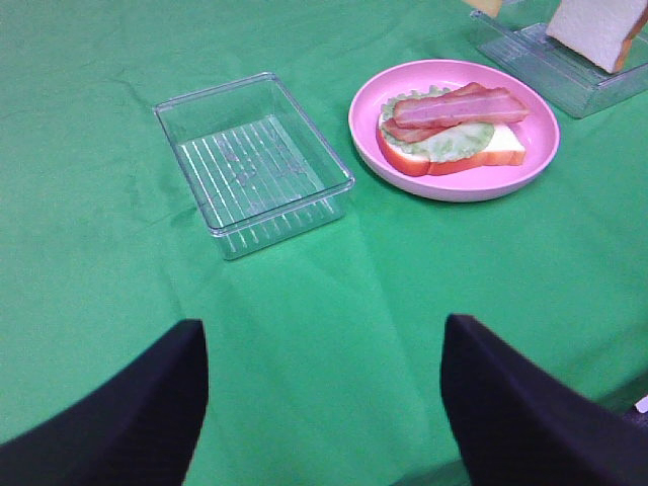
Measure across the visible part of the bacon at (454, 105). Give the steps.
Physical size ≈ 13.1 cm
Opposite edges: (394, 109), (519, 101)
Size in the image = sqrt((519 - 394)^2 + (109 - 101)^2) = 125 px
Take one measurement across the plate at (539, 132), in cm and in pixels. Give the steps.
Physical size ≈ 20.7 cm
Opposite edges: (350, 113), (557, 148)
Size in the image = sqrt((557 - 350)^2 + (148 - 113)^2) = 210 px
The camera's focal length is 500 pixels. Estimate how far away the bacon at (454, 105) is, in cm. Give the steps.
Distance = focal length * physical size / size in the image = 500 * 13.1 / 125 = 52.4 cm
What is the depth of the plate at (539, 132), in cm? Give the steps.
Distance = focal length * physical size / size in the image = 500 * 20.7 / 210 = 49.3 cm
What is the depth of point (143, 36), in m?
0.687
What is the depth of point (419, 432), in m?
0.344
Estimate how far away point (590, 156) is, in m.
0.521
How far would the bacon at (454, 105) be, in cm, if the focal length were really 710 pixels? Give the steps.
Distance = focal length * physical size / size in the image = 710 * 13.1 / 125 = 74.4 cm
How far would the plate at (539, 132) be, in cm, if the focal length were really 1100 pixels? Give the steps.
Distance = focal length * physical size / size in the image = 1100 * 20.7 / 210 = 108.4 cm
